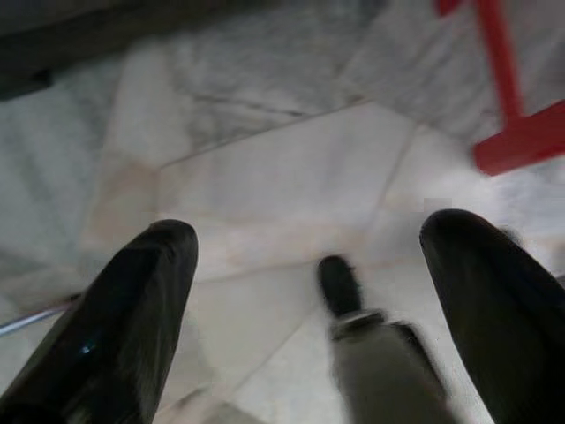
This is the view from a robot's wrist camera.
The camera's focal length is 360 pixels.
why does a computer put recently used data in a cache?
So it can get that data again faster than by fetching it from slower memory or storage.
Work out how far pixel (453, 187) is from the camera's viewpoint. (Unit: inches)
around 24.7 inches
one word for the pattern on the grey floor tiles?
Veined
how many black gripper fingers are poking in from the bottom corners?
Two fingers
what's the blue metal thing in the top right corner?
It's red, not blue
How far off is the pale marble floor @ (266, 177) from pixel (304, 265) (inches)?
around 6.8 inches
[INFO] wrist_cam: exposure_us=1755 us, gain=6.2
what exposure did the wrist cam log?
The wrist cam logged an exposure of 1755 us.
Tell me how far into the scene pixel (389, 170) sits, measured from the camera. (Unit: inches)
around 25.0 inches
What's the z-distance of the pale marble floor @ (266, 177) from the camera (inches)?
around 25.6 inches
